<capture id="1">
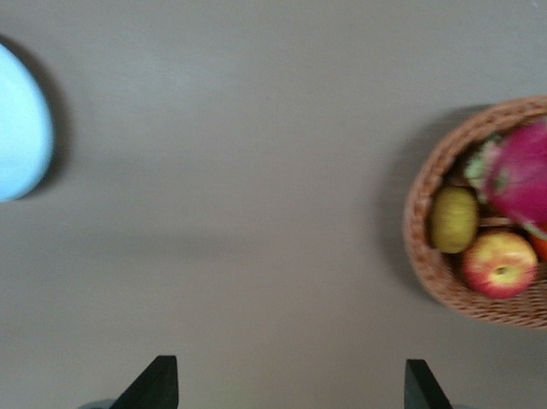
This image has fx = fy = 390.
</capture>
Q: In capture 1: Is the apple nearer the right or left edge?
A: right
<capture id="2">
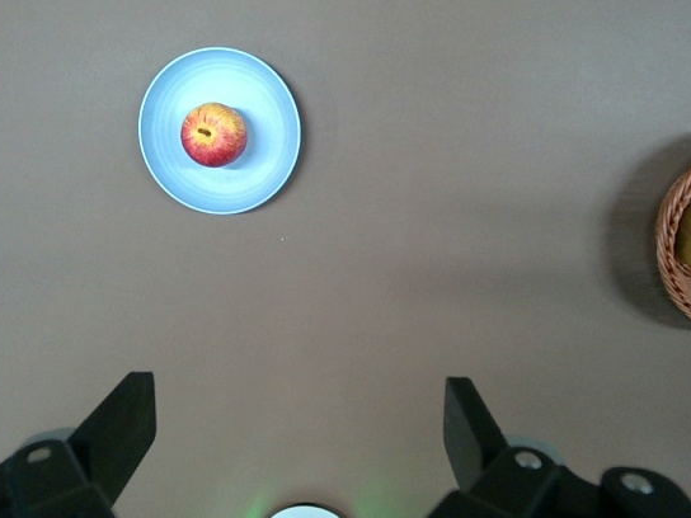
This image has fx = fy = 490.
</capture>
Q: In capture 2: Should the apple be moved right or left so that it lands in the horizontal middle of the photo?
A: right
